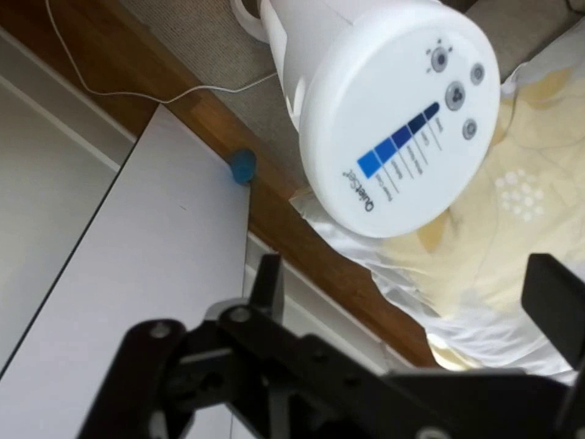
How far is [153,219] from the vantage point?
86.4 cm

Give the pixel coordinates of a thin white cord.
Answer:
(133, 94)

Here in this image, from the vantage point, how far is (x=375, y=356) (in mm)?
1571

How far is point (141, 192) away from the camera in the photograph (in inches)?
34.62

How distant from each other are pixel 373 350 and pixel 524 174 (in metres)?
1.103

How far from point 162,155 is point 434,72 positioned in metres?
0.867

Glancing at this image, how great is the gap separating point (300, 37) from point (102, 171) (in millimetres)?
804

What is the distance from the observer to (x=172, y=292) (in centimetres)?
78.4

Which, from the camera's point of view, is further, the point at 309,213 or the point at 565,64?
the point at 309,213

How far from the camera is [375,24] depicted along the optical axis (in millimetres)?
229

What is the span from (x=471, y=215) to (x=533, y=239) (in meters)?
0.095

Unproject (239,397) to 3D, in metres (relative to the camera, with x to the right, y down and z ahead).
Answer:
(-0.014, 0.046, 0.116)

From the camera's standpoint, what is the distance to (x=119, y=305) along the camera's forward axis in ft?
2.223

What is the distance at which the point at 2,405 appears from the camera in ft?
1.585

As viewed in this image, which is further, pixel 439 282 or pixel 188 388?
pixel 439 282

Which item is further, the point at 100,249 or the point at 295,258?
the point at 295,258

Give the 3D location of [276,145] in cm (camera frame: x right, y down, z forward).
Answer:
(-4.2, -20.5, 124.3)

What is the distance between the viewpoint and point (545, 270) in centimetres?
14.1
